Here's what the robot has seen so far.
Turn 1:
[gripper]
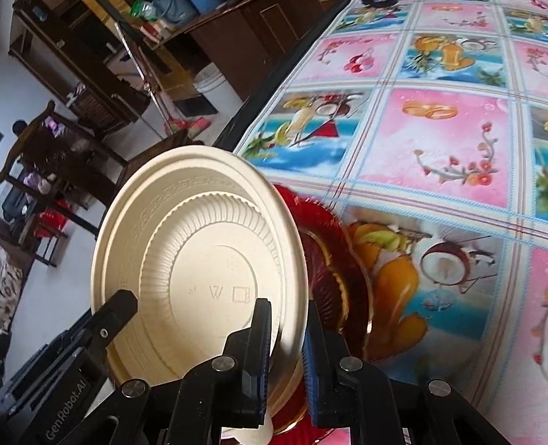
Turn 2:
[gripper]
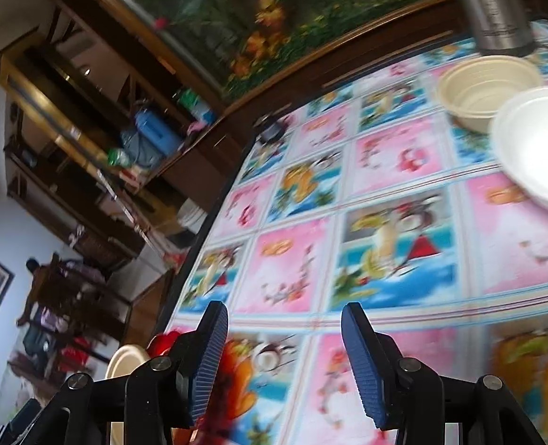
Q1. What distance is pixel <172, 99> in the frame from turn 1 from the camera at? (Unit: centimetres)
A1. Judging by eye, pixel <172, 99> in the frame from turn 1 is 205.8 cm from the camera.

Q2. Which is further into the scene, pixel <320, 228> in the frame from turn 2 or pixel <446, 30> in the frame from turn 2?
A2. When pixel <320, 228> in the frame from turn 2 and pixel <446, 30> in the frame from turn 2 are compared by camera distance, the farther is pixel <446, 30> in the frame from turn 2.

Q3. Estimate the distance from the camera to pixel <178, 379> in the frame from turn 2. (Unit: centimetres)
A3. The distance from the camera to pixel <178, 379> in the frame from turn 2 is 7.1 cm.

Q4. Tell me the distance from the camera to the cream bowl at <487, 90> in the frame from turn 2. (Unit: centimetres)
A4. Looking through the camera, the cream bowl at <487, 90> in the frame from turn 2 is about 28.2 cm away.

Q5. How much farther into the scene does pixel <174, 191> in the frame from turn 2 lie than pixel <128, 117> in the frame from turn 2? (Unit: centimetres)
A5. Subtracting the depth of pixel <128, 117> in the frame from turn 2 from that of pixel <174, 191> in the frame from turn 2 gives 30.3 cm.

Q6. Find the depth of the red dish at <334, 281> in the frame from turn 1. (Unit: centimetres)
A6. The depth of the red dish at <334, 281> in the frame from turn 1 is 15.0 cm.

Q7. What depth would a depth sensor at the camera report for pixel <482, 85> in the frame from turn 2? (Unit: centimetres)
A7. The depth of pixel <482, 85> in the frame from turn 2 is 28.4 cm.

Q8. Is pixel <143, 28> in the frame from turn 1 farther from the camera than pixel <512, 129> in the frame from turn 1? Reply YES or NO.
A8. YES

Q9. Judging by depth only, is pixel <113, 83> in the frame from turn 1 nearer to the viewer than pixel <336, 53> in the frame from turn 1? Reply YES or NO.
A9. NO

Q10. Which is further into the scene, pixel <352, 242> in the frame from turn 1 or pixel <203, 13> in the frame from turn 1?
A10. Depth comparison of pixel <352, 242> in the frame from turn 1 and pixel <203, 13> in the frame from turn 1: the farther is pixel <203, 13> in the frame from turn 1.

